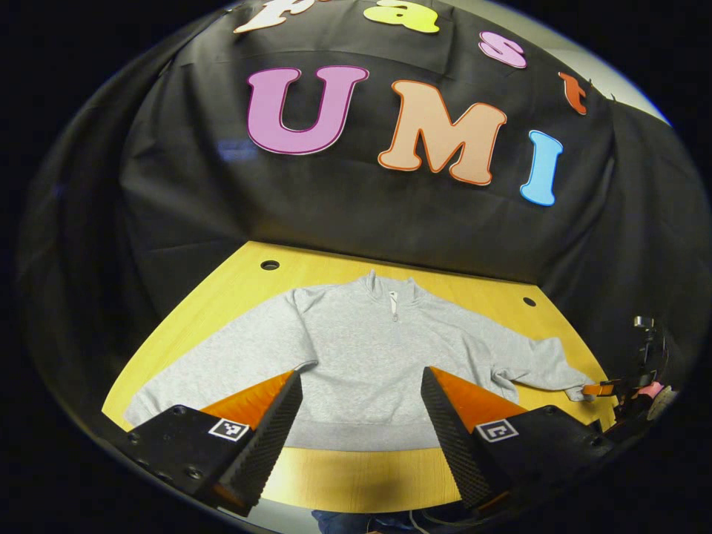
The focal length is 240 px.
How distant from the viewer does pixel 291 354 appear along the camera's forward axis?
1.183ft

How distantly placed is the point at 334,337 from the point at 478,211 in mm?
542

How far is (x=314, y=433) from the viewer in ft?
0.803

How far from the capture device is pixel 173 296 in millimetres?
638

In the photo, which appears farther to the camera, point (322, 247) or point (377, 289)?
point (322, 247)

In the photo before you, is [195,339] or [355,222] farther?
[355,222]

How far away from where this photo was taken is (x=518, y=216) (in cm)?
58.9

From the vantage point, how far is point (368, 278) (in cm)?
60.5

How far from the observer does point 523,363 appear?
0.389 metres

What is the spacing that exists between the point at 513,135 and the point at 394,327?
2.209 feet

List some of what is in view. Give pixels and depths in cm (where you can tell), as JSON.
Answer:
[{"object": "yellow wooden table", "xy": [349, 478]}, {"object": "black cloth wall", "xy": [349, 215], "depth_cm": 64.5}]

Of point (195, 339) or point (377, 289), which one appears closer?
point (195, 339)

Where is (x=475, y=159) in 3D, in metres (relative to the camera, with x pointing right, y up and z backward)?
(0.313, 0.330, -0.515)

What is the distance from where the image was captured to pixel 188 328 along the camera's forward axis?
36.8cm

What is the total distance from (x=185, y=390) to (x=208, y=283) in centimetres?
32.8

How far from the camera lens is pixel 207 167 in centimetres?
54.5

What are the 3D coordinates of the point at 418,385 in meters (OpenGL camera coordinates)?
(0.105, -0.228, -0.347)

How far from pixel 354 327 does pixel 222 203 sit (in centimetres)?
56.8
